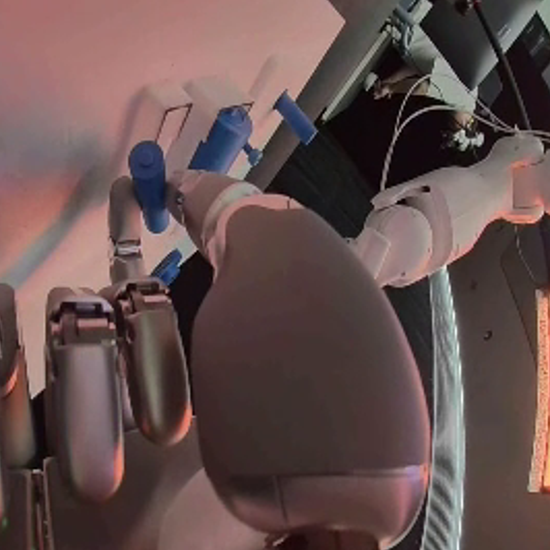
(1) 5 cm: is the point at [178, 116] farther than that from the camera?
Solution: Yep.
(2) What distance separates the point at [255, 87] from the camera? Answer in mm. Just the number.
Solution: 180
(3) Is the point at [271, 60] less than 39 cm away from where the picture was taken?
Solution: Yep.
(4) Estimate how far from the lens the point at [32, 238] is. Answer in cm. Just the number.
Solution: 8.5
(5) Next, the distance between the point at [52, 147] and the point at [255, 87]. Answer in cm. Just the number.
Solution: 14.6
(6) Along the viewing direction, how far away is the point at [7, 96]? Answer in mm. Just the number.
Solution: 41
